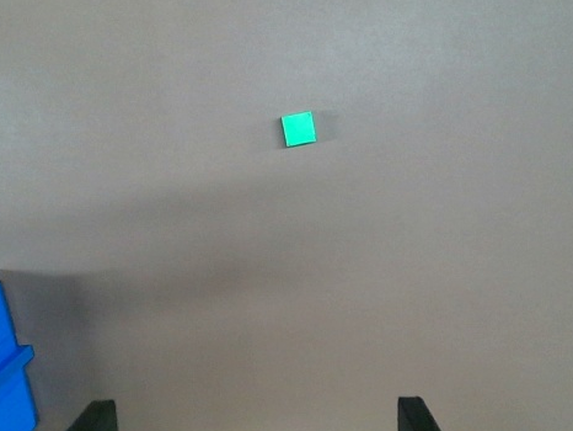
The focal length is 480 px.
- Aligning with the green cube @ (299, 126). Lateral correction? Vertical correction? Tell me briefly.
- 26 millimeters to the right and 139 millimeters up, roughly.
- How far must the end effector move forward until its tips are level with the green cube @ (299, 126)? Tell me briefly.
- 415 millimeters in the pointing direction.
